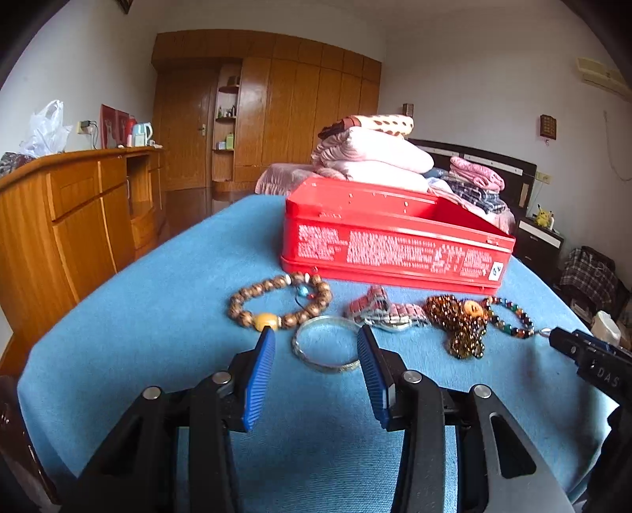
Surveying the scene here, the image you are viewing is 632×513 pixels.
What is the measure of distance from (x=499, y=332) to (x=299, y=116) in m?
3.695

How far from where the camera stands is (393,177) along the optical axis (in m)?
1.255

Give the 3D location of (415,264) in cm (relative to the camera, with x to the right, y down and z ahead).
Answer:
(9.1, -0.5, 21.1)

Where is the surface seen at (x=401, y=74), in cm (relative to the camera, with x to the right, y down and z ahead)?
(133.4, -306.1, 272.1)

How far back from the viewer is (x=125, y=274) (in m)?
0.188

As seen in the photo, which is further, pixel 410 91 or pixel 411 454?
pixel 410 91

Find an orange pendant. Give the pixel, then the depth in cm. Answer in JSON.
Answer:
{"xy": [473, 308], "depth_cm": 18.3}

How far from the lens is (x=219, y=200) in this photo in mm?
2962

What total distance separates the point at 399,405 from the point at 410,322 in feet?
0.377

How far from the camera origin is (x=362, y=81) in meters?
3.064

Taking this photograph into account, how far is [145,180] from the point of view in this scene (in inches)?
54.88

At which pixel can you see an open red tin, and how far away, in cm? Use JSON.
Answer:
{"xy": [395, 252], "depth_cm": 20.8}

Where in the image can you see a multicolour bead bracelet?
(512, 319)

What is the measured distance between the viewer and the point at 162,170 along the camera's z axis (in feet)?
6.056

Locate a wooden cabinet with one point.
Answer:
(59, 221)

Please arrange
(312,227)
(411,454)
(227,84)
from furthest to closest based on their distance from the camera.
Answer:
(227,84) → (312,227) → (411,454)

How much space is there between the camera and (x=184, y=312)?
159 mm

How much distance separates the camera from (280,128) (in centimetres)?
302.3

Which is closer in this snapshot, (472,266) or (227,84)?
(472,266)

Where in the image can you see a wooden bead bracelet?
[241, 311]

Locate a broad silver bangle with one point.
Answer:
(328, 369)

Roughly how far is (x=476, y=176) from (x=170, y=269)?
1.973 m

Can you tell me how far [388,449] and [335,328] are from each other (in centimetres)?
9.2
